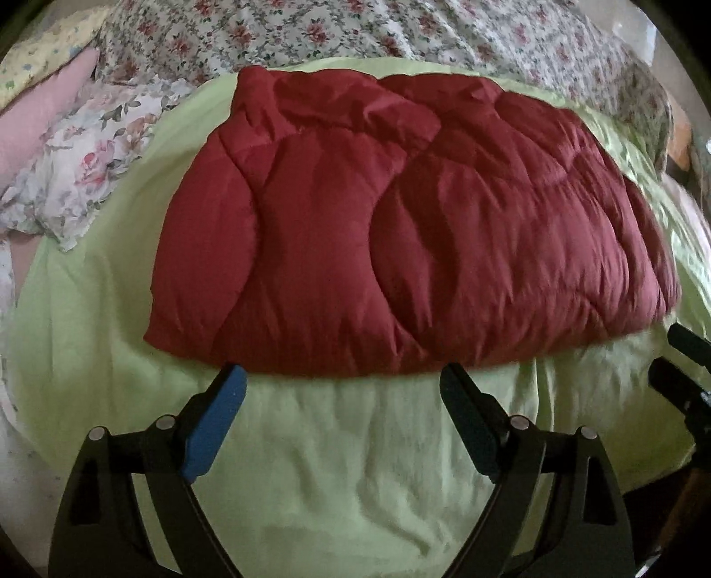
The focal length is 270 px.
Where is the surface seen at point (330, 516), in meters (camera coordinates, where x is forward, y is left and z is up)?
(0.148, 0.009, -0.162)

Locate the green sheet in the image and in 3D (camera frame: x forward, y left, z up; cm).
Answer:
(355, 466), at (16.6, -0.9, -12.4)

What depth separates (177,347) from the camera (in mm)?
150

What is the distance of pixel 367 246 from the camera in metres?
0.14

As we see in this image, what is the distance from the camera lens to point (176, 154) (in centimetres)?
33.1

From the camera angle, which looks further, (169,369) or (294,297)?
(169,369)

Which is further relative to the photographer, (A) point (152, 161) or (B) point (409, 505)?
(A) point (152, 161)

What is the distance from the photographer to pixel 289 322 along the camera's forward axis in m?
0.13

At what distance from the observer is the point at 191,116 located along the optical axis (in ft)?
1.20

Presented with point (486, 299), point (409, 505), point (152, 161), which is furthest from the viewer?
point (152, 161)

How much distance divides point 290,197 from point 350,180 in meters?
0.04

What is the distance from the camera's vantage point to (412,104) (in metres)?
0.20

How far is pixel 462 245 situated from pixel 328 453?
160 millimetres

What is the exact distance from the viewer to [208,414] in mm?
77

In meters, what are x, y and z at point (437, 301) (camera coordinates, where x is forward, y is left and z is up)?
(0.126, -0.045, -0.005)

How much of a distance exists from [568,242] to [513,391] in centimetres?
12.3

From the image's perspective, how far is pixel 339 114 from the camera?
0.609 ft

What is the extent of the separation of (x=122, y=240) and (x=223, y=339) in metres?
0.26
